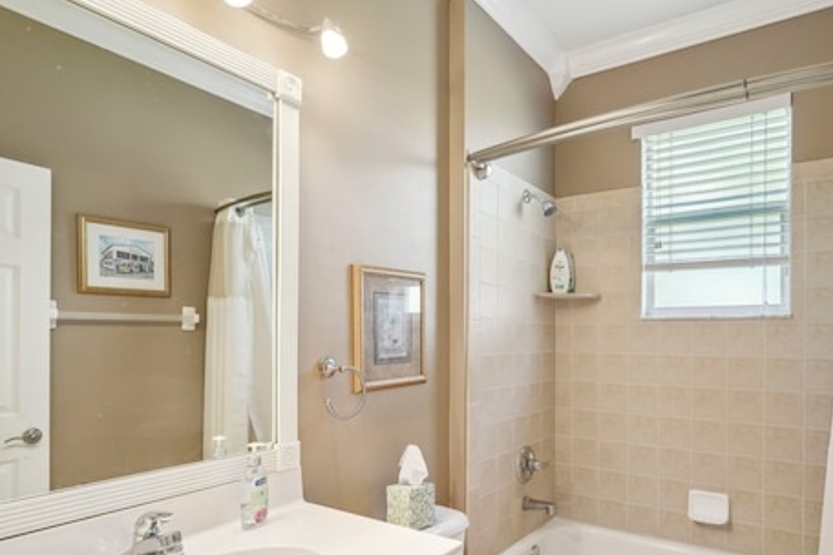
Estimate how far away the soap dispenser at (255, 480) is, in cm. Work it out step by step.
Edge pixels: (255, 442), (255, 526)
Physical size ~ 20.0 cm
Size in pixels = 526 - 442 = 84 px
Focal length ~ 490 px
Distance from the camera = focal length * physical size / size in pixels = 490 * 20.0 / 84 = 116.7 cm
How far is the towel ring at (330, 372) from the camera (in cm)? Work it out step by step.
Edge pixels: (332, 356), (345, 420)
Physical size ~ 19.7 cm
Size in pixels = sqrt((345 - 332)**2 + (420 - 356)**2) = 65 px
Distance from the camera = focal length * physical size / size in pixels = 490 * 19.7 / 65 = 148.5 cm
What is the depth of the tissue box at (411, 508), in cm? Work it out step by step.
Edge pixels: (386, 505), (435, 505)
Physical size ~ 15.3 cm
Size in pixels = 435 - 386 = 49 px
Distance from the camera = focal length * physical size / size in pixels = 490 * 15.3 / 49 = 153.0 cm
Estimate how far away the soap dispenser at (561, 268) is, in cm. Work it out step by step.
Edge pixels: (561, 247), (561, 294)
Physical size ~ 23.2 cm
Size in pixels = 294 - 247 = 47 px
Distance from the camera = focal length * physical size / size in pixels = 490 * 23.2 / 47 = 241.9 cm
